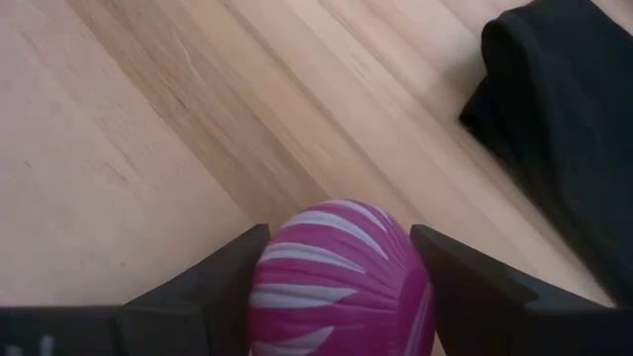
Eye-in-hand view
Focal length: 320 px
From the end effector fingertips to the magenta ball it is thirty-eight millimetres.
